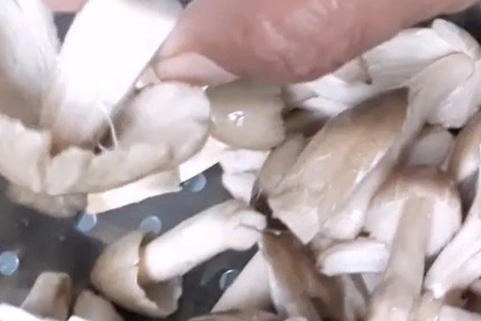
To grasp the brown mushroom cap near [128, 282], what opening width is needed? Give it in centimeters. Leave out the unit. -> 2.8
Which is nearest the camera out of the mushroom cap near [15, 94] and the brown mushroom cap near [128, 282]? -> mushroom cap
